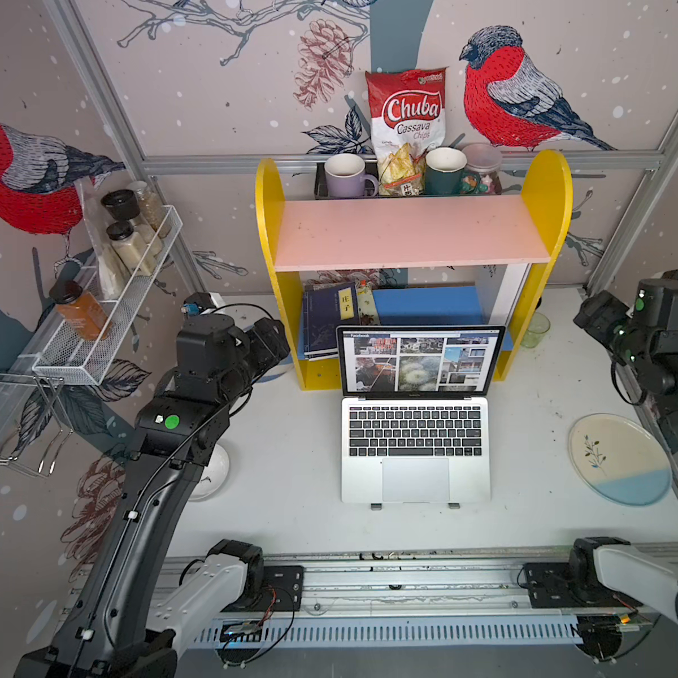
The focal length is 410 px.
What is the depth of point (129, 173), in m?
0.933
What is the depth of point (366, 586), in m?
0.757
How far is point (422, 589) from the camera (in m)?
0.756
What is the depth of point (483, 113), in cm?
90.6
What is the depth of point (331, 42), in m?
0.797
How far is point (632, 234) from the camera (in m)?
1.087
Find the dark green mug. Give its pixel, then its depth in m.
(443, 170), 0.809 m
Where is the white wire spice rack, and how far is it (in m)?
(75, 349), 0.711 m
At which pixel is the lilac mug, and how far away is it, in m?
(346, 177), 0.824 m
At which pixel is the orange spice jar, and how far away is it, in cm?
(77, 307), 66.3 cm
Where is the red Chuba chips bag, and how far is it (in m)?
(406, 107), 0.794 m
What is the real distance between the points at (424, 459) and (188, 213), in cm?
84.7
